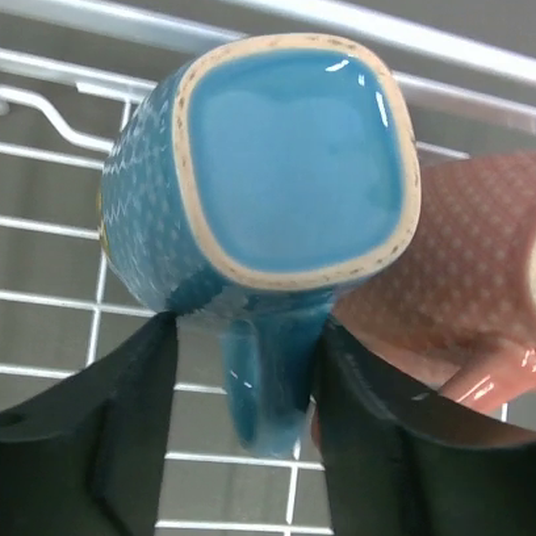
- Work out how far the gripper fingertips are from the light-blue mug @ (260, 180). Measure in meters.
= 0.062
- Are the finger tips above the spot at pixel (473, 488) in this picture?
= yes
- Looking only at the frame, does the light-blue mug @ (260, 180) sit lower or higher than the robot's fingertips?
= higher
